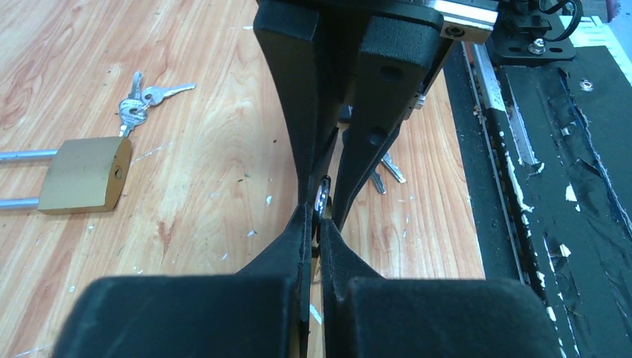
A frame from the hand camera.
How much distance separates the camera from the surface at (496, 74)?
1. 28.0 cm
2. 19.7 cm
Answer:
1
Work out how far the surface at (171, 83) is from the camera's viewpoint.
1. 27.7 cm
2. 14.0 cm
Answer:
1
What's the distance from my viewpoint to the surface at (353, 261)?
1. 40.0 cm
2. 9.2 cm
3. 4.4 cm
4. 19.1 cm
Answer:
2
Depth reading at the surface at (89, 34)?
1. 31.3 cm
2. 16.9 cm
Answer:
1
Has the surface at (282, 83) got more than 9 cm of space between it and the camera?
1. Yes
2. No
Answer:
1
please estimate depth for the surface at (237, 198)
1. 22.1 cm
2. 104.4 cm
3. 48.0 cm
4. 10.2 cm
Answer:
1
